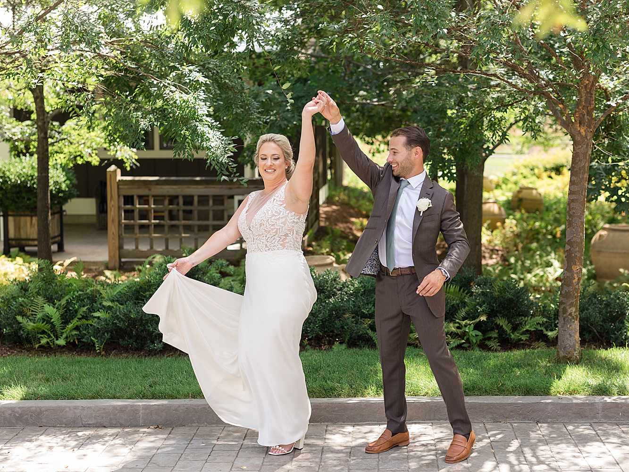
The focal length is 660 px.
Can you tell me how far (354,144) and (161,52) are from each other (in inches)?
112

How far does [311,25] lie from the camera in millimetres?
7680

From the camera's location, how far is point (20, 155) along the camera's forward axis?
559 inches

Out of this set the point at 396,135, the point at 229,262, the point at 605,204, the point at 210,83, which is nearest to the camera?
the point at 396,135

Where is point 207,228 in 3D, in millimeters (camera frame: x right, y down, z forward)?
(-1978, -135, 12193)

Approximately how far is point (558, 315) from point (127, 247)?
8.59 meters

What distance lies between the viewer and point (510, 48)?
522 cm

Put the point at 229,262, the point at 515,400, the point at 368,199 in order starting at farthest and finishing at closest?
the point at 368,199 → the point at 229,262 → the point at 515,400

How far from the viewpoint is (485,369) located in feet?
18.9

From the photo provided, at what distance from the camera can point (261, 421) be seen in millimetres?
4493

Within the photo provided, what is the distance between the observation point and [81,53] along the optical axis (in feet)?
19.5

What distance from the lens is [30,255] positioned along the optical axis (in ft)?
40.1

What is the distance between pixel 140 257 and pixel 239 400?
6509 mm

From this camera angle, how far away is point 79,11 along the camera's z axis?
6045 mm

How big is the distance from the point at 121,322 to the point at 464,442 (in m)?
3.83

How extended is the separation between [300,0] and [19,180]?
7.01 meters

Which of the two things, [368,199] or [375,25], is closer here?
[375,25]

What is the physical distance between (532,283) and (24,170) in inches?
348

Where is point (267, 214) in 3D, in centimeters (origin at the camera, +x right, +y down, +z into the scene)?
(-32, -14, 452)

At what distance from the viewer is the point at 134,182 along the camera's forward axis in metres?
10.7

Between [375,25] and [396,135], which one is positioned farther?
[375,25]

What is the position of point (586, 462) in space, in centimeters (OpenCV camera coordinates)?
(174, 145, 421)
